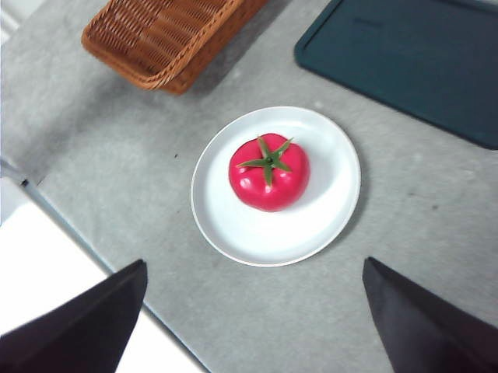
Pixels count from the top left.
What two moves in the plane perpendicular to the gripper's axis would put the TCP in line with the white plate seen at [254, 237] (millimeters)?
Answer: left 1; down 115
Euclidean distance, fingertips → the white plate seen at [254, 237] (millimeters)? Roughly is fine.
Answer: 251
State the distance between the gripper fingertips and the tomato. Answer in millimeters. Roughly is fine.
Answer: 212
